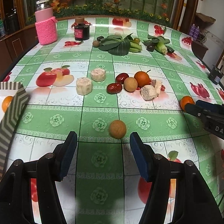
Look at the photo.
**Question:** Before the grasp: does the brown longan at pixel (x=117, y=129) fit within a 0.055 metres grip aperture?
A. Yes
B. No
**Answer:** A.

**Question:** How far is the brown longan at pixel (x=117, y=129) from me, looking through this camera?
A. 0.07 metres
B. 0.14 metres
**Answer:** B.

